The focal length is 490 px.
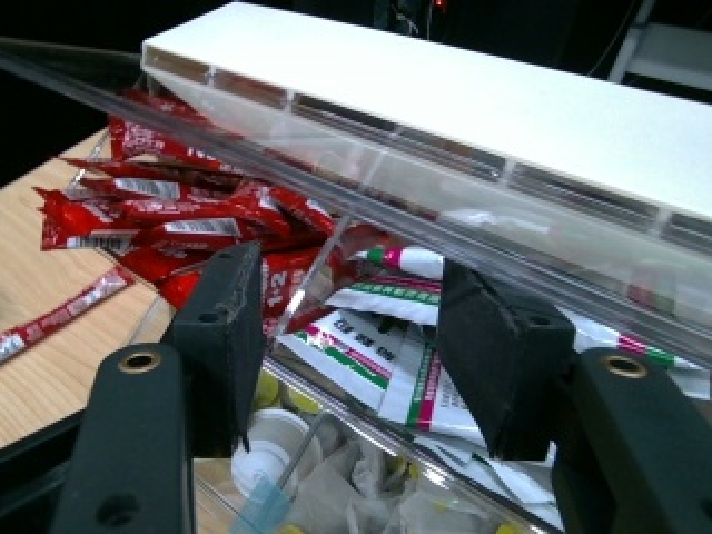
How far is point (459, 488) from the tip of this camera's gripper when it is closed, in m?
0.067

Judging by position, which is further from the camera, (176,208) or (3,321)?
(3,321)

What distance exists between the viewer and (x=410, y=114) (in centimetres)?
16.4

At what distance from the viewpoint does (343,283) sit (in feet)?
0.630

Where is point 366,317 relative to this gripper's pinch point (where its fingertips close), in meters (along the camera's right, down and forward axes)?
(0.005, 0.013, 0.076)

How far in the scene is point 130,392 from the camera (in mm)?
60

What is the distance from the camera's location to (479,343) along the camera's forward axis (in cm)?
8.6

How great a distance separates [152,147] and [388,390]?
143 millimetres

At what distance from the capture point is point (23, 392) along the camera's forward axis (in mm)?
368

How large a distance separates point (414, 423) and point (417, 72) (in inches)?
5.10

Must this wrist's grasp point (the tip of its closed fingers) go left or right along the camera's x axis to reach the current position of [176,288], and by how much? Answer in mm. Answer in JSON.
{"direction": "left", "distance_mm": 67}

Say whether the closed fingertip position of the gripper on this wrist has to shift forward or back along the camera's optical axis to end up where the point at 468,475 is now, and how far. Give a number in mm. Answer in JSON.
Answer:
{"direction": "forward", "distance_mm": 23}

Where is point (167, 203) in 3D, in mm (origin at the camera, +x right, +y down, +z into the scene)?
(-78, -26, 194)

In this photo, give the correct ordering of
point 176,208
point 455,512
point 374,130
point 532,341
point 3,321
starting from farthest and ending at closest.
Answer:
1. point 3,321
2. point 455,512
3. point 176,208
4. point 374,130
5. point 532,341

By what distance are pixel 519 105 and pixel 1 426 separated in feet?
1.362

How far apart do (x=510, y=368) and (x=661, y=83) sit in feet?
7.177

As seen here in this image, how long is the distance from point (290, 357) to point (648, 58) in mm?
1762

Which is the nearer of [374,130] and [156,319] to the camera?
[374,130]

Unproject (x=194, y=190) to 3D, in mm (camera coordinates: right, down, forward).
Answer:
(-77, -36, 223)

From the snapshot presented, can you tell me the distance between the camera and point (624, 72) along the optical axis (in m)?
1.558

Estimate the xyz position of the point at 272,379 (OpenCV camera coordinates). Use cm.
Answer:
(-5.1, 6.8, 29.0)

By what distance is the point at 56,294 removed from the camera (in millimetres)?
438

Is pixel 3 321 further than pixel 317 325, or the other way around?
pixel 3 321

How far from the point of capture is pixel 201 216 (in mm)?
193

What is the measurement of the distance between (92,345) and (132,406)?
399 millimetres

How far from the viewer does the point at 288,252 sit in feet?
0.581

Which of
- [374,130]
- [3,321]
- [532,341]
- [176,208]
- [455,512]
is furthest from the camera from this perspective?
[3,321]
